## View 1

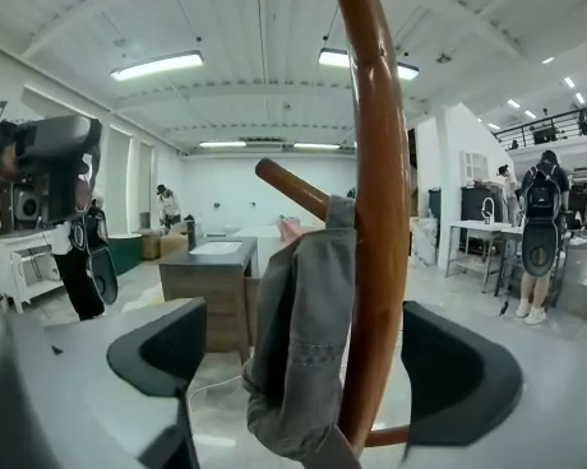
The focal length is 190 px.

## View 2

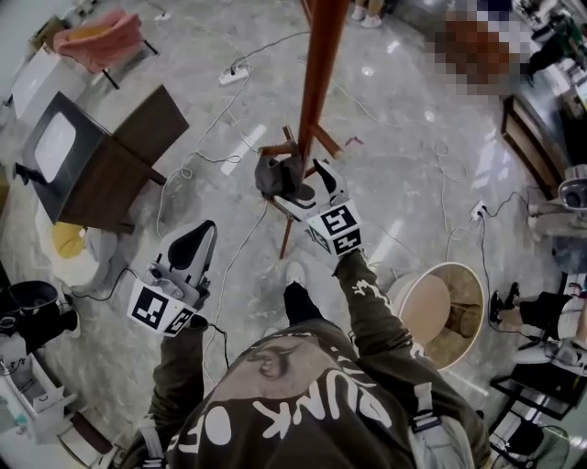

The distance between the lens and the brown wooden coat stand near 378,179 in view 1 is 0.10 metres.
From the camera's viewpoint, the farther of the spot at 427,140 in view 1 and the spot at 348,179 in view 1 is the spot at 348,179 in view 1.
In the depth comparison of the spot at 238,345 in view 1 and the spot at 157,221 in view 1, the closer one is the spot at 238,345 in view 1.
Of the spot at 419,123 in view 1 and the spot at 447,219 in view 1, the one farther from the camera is the spot at 419,123 in view 1.
